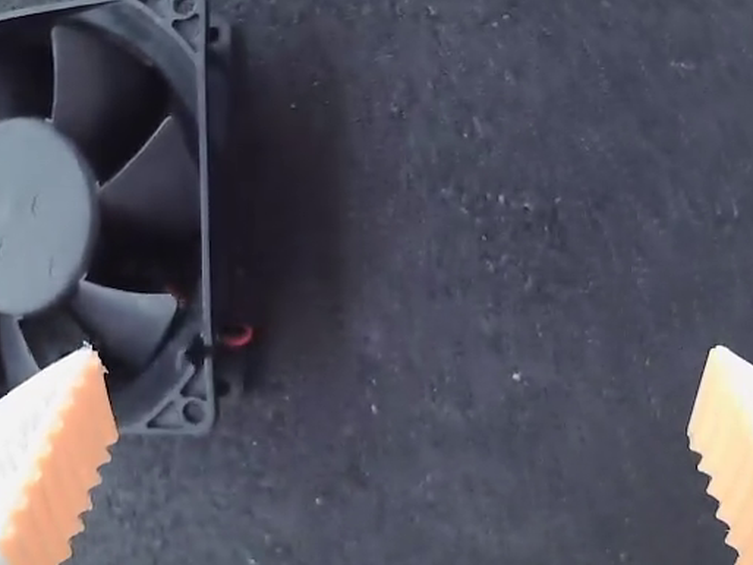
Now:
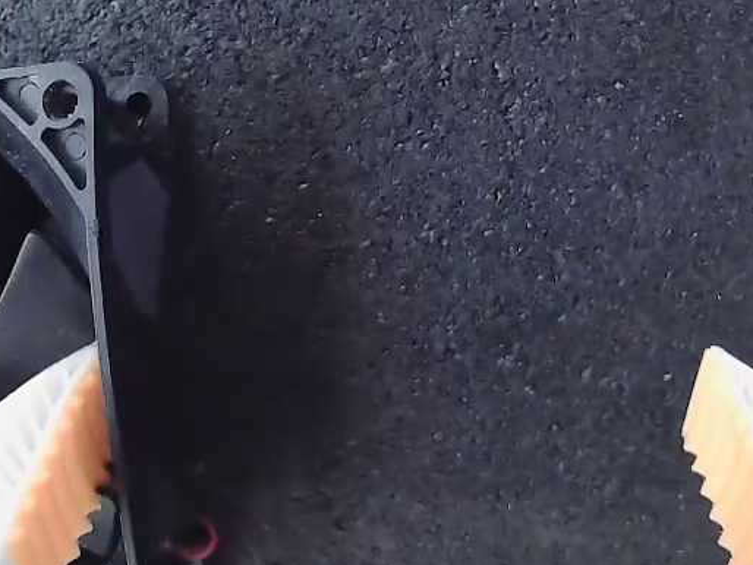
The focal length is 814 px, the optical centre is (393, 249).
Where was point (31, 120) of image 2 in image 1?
[164, 16]
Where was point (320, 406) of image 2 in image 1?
[326, 229]
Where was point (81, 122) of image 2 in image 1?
[197, 15]
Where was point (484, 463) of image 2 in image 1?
[439, 267]
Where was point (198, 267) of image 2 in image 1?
[246, 139]
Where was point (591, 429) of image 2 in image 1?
[512, 241]
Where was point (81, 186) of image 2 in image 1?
[196, 51]
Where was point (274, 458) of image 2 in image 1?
[295, 271]
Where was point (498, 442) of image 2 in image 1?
[448, 251]
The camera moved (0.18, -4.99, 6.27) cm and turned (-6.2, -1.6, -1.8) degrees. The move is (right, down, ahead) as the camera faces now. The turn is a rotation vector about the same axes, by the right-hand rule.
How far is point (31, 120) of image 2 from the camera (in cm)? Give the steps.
Same point in image 1: (164, 16)
Lens distortion: too large to triangulate
Estimated depth: about 8.8 cm
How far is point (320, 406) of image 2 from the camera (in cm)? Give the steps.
Same point in image 1: (326, 229)
Lens distortion: small
Corrected for the turn = (326, 229) rotated by (6.2, 1.6, 1.8) degrees = (350, 139)
Shift in y = 139 - 406 = -267 px
Pixels from centre = 139 - 249 = -110 px
Depth = (focal length * move down - pixels from centre * move ahead) / shift = (814 * (-4.99) - (-110) * 6.27) / (-267) = (-4061.86 - (-689.7)) / (-267) = -3372.16 / (-267) = 12.6 cm
